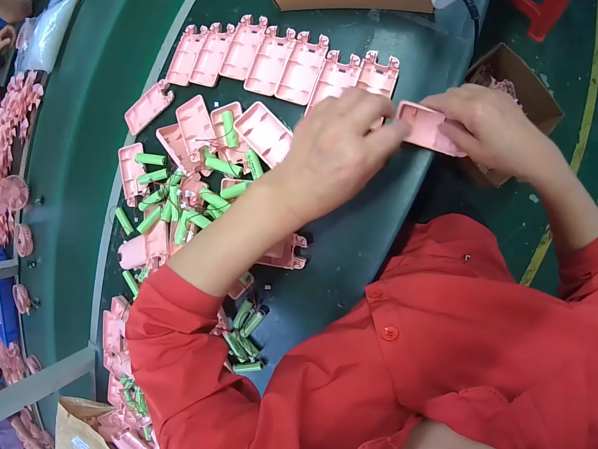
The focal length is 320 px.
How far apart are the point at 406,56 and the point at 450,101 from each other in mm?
109

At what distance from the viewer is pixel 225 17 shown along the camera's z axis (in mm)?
377

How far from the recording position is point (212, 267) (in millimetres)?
276

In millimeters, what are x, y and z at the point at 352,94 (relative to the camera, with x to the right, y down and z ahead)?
(45, -109, 247)

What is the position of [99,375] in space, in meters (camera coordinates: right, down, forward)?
(-0.468, 0.361, 0.571)

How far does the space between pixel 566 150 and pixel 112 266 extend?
5.360ft

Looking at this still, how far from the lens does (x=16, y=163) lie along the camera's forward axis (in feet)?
2.12

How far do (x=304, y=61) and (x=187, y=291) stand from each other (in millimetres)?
296

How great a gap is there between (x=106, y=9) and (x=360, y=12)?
55.0 cm

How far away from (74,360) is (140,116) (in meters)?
0.54

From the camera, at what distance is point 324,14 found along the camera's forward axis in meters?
0.35

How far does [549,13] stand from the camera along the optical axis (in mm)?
745

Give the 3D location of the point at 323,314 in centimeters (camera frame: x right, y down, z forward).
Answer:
(3.2, 11.7, 40.0)

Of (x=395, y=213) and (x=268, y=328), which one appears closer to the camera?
(x=395, y=213)

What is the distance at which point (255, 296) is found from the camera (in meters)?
0.42

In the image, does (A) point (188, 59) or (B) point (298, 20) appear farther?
(A) point (188, 59)

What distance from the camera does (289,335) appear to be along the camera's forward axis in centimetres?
41.6

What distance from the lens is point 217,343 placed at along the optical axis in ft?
0.94

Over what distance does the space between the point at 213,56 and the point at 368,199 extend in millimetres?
290

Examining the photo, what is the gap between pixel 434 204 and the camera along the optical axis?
0.47m
